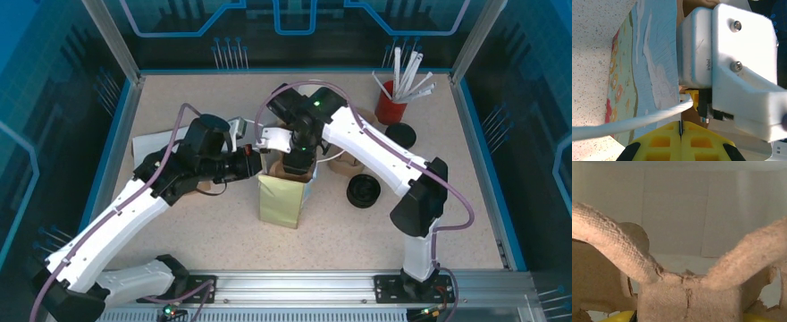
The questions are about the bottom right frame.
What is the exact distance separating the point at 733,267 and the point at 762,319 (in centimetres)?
2.7

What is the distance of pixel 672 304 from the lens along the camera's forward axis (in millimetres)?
68

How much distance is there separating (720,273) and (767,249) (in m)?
0.014

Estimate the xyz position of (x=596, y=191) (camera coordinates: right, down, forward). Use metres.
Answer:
(-0.088, -0.053, 0.260)

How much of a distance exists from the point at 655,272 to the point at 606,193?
213 millimetres

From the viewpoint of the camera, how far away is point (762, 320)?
0.081 m

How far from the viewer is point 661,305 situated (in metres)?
0.069

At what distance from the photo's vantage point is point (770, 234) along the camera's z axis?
0.064 meters

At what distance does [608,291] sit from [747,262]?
6.8cm

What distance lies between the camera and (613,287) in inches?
4.27

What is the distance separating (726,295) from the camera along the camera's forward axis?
69mm

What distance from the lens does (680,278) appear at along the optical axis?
0.221 ft

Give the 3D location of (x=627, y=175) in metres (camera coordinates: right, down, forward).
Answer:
(-0.054, -0.069, 0.255)

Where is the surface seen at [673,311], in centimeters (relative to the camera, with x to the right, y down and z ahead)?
(-0.2, 1.9, 6.8)

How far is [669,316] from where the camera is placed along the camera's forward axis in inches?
2.68

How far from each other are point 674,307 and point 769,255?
2.9 cm

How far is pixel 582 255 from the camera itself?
0.104 meters
